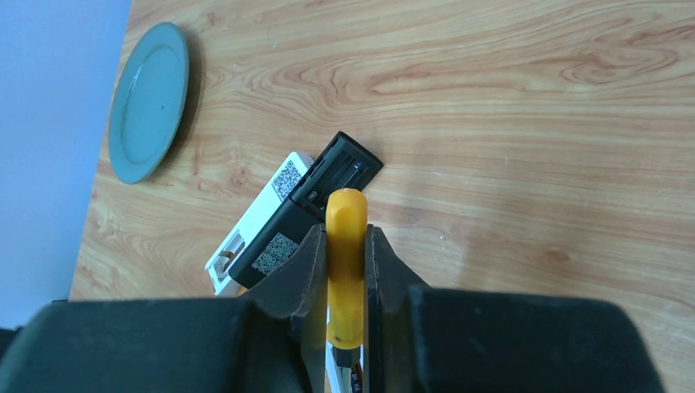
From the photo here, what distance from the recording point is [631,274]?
0.535 ft

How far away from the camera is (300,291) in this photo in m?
0.082

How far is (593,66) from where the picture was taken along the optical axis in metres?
0.184

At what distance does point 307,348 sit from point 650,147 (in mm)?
185

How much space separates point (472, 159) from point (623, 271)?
0.304 ft

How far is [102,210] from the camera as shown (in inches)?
21.84

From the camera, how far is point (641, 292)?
6.30 inches

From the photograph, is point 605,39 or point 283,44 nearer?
point 605,39

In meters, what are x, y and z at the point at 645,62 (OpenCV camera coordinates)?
(0.144, -0.065, 0.171)

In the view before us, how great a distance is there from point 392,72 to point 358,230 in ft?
0.557

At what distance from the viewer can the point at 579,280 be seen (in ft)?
0.572

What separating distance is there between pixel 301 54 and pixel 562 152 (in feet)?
0.761

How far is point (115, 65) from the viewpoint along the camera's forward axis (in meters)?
0.634

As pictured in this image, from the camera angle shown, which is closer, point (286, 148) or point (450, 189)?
point (450, 189)

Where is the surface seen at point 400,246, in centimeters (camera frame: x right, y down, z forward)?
(3.5, 3.3, 23.5)

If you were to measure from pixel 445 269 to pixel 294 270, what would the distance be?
142mm

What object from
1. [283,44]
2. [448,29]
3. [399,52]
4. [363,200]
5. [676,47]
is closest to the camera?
[363,200]

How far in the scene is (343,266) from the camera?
132mm

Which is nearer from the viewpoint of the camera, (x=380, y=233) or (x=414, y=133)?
(x=380, y=233)

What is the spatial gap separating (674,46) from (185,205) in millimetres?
423

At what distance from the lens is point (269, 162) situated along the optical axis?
0.327 metres

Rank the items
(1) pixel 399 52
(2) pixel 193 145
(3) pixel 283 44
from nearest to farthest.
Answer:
(1) pixel 399 52, (3) pixel 283 44, (2) pixel 193 145

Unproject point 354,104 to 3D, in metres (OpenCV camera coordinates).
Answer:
(0.006, -0.072, 0.276)
